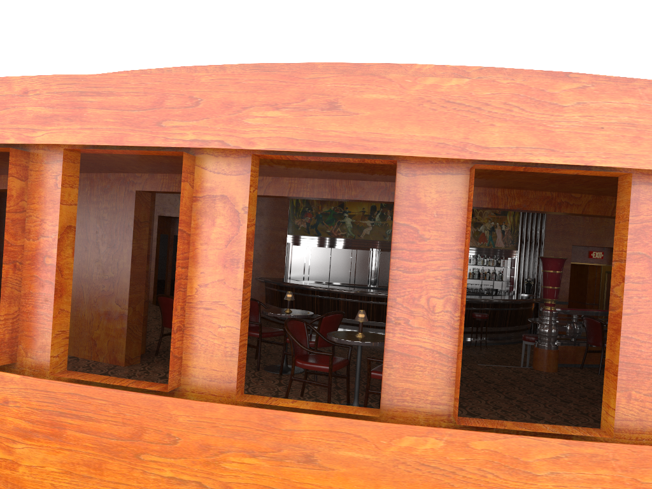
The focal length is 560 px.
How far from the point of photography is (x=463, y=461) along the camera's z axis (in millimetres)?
3058

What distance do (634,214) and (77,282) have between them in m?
6.10

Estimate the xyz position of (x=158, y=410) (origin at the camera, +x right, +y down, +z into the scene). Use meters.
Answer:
(-0.99, 0.93, 3.32)

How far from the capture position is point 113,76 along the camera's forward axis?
341 cm

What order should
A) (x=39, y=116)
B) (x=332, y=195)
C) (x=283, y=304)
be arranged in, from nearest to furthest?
(x=39, y=116)
(x=332, y=195)
(x=283, y=304)

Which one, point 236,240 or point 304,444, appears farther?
point 236,240

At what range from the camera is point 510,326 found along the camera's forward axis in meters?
13.2

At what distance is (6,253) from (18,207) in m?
0.32

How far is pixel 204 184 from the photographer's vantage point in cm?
350

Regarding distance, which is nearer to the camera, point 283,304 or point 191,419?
point 191,419

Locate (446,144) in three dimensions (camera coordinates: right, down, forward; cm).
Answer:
(65, -59, 306)

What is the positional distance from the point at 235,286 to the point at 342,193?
2616 millimetres

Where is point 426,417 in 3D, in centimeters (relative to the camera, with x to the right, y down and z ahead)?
(58, 96, 329)

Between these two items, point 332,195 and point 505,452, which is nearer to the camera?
point 505,452

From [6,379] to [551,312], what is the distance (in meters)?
6.84

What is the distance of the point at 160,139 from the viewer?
131 inches

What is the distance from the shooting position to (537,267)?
15094 mm

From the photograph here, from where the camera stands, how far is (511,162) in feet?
10.6

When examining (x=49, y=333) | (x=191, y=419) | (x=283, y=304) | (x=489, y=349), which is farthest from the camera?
(x=283, y=304)

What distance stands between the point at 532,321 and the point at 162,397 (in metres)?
7.51

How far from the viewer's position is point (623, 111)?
2.99 metres

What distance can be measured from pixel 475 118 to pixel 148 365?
5129 mm

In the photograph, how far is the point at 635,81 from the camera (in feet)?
19.0
